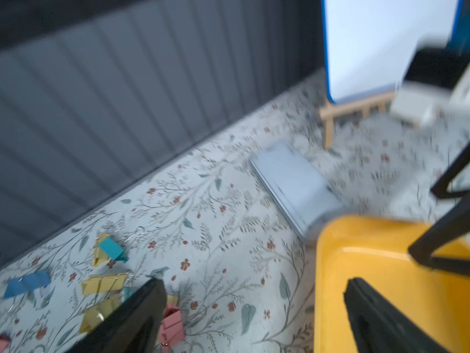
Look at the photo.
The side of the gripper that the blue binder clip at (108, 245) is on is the left.
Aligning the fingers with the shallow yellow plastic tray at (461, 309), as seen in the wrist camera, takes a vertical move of 13cm down.
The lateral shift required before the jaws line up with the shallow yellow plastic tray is 23cm right.
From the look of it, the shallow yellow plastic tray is 22cm from the camera.
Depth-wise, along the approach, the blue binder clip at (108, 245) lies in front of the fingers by 19cm.
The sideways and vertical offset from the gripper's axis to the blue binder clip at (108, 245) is 25cm left and 17cm down.
